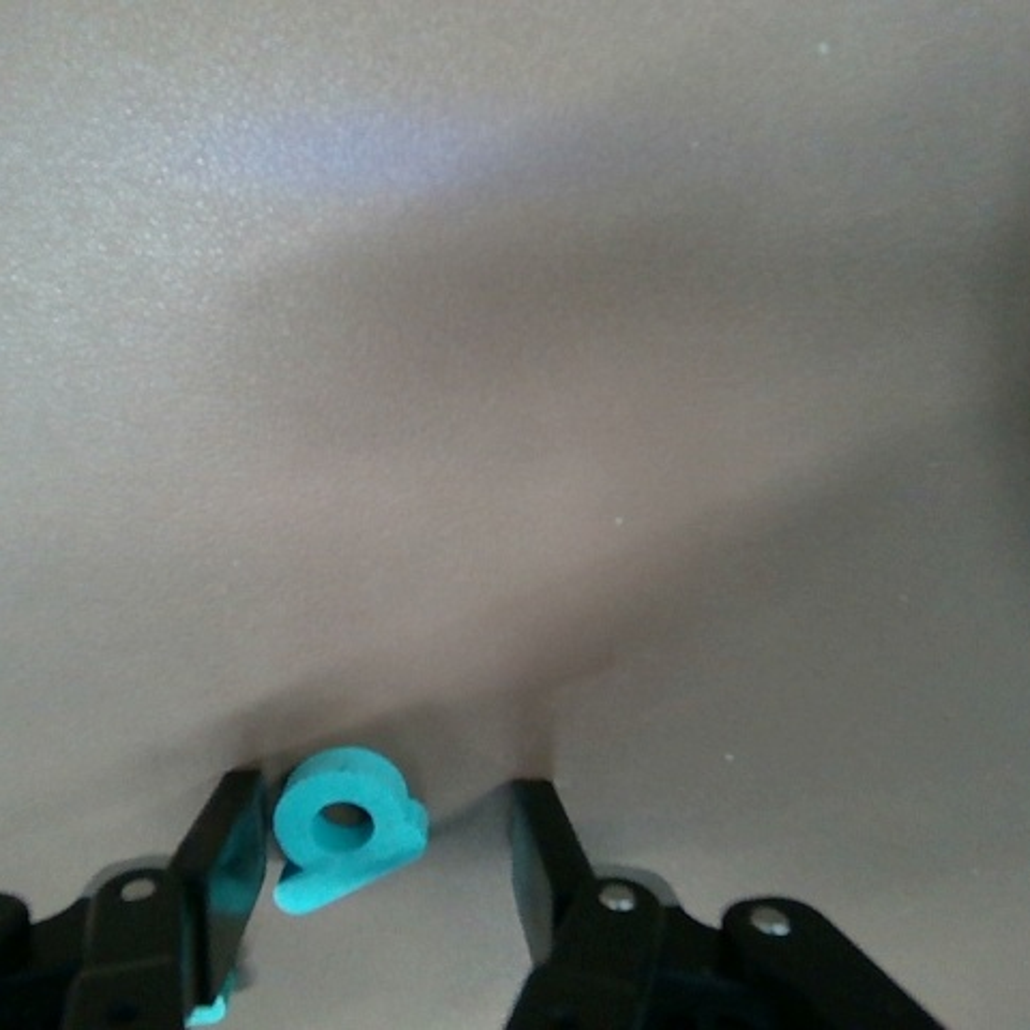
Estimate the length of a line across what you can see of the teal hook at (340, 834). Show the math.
Real size ≈ 2.5 cm
Edges: (305, 763), (365, 884)
Apparent size = sqrt((365 - 305)^2 + (884 - 763)^2) = 135 px
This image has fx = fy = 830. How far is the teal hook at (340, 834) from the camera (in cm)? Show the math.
Distance = focal length * real size / apparent size = 830 * 2.5 / 135 = 15.4 cm
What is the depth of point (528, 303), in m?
0.126
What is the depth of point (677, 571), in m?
0.138
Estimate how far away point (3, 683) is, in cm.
15.0
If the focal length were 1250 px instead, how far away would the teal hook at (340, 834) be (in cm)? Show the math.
Distance = focal length * real size / apparent size = 1250 * 2.5 / 135 = 23.1 cm
